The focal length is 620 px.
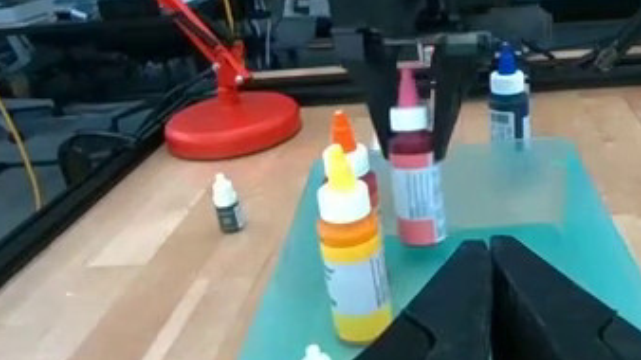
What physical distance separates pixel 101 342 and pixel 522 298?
384 mm

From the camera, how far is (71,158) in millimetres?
676

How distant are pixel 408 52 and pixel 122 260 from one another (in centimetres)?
28.3

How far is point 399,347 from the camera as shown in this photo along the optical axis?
6.5cm

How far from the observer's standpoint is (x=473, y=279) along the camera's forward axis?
8.2cm

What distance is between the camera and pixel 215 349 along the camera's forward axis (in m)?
0.387

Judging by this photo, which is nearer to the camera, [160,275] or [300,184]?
[160,275]

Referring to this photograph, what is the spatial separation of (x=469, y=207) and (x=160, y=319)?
22.6 cm

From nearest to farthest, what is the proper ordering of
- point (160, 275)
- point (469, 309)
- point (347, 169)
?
point (469, 309) → point (347, 169) → point (160, 275)

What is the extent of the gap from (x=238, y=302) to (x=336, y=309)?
0.091 meters

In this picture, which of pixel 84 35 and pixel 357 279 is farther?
pixel 84 35

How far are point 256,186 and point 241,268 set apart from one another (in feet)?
0.445

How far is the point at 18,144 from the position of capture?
2548 millimetres

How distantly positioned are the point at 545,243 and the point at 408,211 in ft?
0.336

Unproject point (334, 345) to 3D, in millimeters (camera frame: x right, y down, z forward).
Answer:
(10, 97, 366)

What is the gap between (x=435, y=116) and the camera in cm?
38.3

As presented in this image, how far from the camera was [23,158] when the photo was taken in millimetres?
2355

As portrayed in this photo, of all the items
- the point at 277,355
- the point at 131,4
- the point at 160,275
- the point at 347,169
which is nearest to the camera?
the point at 347,169

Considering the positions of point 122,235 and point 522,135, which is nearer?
point 522,135

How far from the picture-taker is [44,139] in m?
2.619

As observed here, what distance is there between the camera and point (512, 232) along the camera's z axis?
1.447ft

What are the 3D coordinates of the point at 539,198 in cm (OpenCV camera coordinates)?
(16.2, 1.4, 43.6)

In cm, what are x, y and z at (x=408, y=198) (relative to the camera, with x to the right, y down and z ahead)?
(6.0, 1.2, 41.0)
